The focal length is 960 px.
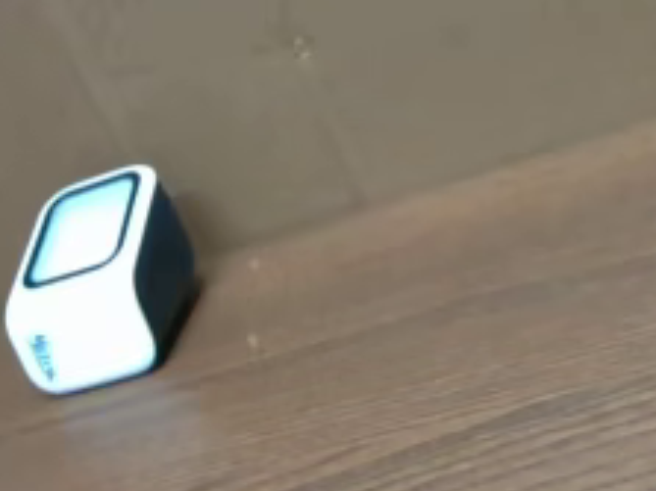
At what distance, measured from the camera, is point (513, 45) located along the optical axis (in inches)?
23.31

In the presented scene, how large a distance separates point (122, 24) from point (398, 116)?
0.628 feet

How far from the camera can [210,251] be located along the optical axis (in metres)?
0.715

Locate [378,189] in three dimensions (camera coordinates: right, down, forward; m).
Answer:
(0.036, -0.039, 0.663)

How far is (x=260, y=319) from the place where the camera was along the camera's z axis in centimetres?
58.5

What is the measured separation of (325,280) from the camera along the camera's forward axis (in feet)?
1.945

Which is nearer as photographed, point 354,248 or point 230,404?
point 230,404

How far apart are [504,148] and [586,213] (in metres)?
0.113

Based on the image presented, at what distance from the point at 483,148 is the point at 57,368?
0.988ft

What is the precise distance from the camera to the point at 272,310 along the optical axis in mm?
591

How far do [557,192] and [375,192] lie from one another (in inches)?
5.69

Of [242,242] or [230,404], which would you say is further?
[242,242]

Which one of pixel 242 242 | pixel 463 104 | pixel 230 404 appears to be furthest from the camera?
pixel 242 242

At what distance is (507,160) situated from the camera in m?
0.633

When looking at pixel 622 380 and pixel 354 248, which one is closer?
pixel 622 380

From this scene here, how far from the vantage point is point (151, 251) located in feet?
1.963

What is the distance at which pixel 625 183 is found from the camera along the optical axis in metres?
0.542

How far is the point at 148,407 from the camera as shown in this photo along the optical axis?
549 millimetres

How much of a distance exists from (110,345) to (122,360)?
0.037 ft

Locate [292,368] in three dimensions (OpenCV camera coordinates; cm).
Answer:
(-1.7, 6.5, 51.8)

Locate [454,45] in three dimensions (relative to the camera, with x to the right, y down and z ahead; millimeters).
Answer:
(82, -128, 600)

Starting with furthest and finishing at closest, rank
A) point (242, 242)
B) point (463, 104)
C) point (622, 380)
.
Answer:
point (242, 242) > point (463, 104) > point (622, 380)

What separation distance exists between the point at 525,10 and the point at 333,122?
0.486 feet
